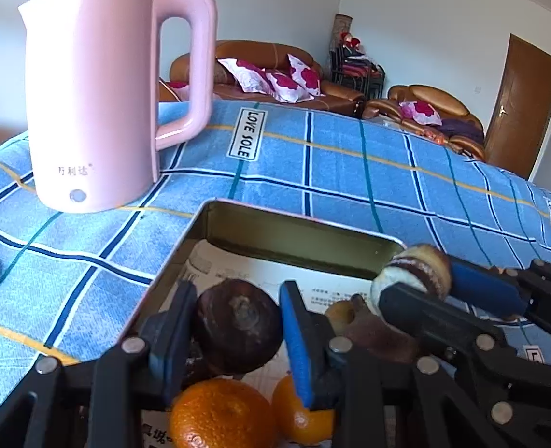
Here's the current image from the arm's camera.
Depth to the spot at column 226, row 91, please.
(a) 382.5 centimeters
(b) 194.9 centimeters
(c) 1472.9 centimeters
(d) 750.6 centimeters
(b) 194.9 centimeters
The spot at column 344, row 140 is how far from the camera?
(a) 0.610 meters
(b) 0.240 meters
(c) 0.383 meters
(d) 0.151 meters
(c) 0.383 meters
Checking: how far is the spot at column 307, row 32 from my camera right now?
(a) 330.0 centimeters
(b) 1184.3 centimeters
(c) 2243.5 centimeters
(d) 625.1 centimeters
(a) 330.0 centimeters
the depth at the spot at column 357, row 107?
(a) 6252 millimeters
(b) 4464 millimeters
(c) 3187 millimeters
(c) 3187 millimeters
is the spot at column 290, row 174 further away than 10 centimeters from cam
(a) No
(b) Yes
(b) Yes
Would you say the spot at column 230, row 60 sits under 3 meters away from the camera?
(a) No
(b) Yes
(b) Yes
